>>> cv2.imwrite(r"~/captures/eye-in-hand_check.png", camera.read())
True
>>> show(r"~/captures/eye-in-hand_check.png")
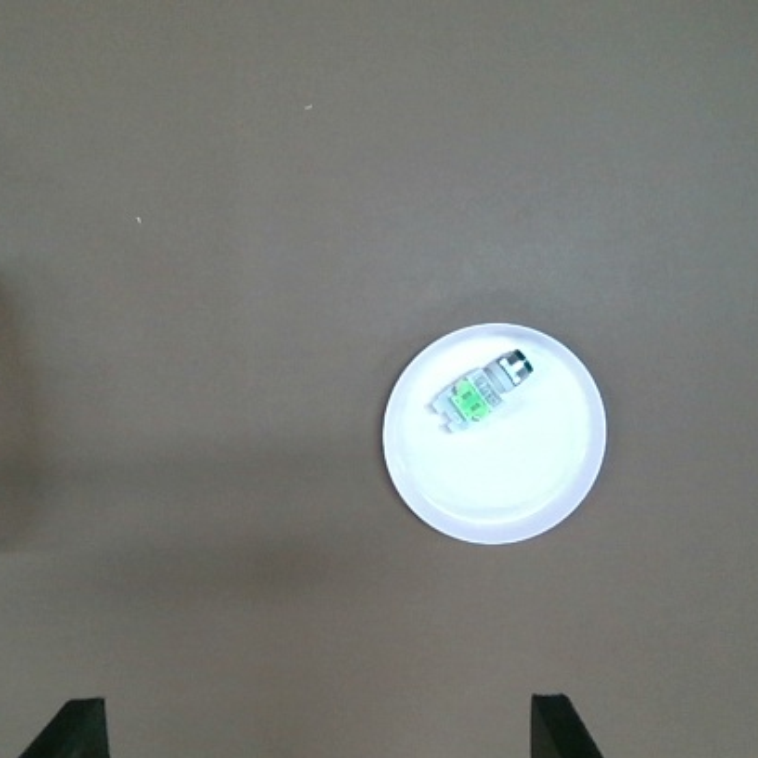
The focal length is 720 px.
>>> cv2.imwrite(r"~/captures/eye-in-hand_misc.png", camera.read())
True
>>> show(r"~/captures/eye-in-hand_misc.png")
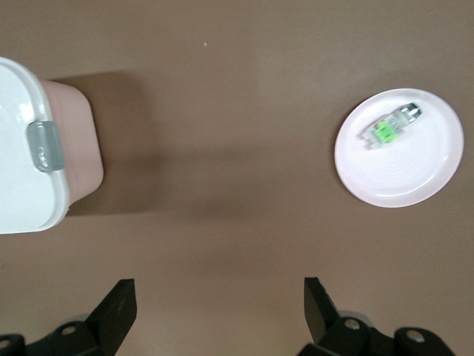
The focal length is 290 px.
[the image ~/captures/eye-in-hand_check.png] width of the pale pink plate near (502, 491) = 18.4 cm
